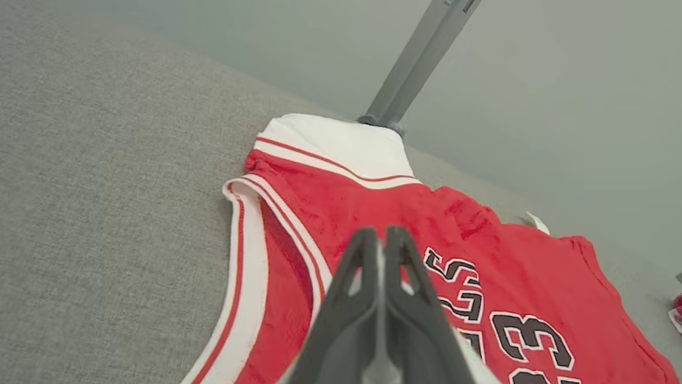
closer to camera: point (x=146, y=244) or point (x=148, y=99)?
Point (x=146, y=244).

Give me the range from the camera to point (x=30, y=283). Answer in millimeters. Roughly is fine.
192 mm.

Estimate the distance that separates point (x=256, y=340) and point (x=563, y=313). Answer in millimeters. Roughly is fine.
258 mm.

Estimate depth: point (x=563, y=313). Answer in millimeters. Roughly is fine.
335 mm.

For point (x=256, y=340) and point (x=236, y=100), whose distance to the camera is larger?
Point (x=236, y=100).

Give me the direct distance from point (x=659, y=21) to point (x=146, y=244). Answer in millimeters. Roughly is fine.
754 mm.

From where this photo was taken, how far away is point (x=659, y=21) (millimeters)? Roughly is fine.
616 mm.

